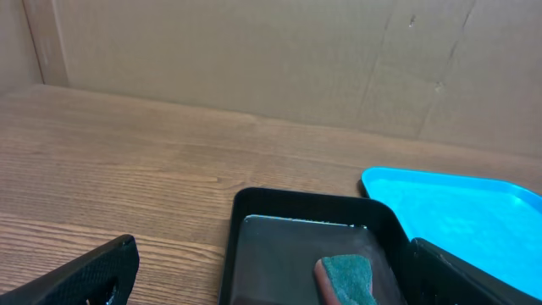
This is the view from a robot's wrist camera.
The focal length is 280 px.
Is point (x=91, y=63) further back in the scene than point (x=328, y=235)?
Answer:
Yes
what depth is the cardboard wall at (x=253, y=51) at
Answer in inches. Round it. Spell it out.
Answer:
Twenty-two inches
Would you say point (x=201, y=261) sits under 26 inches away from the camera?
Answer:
Yes
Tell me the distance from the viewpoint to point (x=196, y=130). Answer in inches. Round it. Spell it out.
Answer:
Twenty inches
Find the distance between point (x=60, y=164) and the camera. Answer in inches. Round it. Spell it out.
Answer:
Fifteen inches
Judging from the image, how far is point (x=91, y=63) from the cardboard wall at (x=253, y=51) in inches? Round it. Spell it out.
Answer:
Fourteen inches
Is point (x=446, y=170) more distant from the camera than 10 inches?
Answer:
Yes
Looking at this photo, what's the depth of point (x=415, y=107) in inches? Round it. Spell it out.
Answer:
Twenty-three inches
